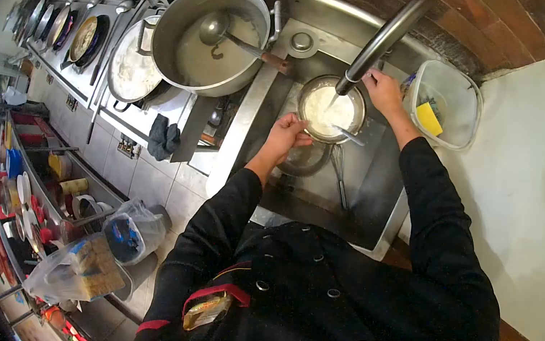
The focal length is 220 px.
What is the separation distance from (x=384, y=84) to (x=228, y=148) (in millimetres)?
461

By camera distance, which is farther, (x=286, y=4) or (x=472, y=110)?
(x=286, y=4)

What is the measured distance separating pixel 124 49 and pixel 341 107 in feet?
2.907

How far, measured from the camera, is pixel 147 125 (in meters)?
0.771

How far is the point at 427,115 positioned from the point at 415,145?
0.238 meters

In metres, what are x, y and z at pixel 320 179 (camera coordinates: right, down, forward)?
(0.217, 0.041, 0.995)

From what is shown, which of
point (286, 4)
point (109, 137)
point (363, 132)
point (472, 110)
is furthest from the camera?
point (109, 137)

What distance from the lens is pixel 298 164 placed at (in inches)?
38.44

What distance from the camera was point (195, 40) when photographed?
63.8 cm

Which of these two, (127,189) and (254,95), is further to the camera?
(127,189)

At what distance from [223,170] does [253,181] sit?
224mm

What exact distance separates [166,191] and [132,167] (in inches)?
15.59

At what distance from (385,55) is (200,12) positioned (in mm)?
607

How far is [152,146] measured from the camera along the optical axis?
73.1cm

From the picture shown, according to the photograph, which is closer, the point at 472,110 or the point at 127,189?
the point at 472,110

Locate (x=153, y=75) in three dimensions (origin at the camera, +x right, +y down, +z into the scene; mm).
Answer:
(-435, -320, 658)

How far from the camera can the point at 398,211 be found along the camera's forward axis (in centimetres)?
61.9

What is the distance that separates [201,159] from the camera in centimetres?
161.7

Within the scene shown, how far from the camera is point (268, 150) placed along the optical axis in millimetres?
482

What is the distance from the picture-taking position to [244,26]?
2.071ft

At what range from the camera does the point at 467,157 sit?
41.4cm

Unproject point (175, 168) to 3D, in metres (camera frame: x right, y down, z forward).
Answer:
(-0.743, -0.007, 1.593)

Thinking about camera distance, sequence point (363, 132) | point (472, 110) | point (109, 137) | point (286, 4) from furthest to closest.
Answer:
point (109, 137) → point (363, 132) → point (286, 4) → point (472, 110)
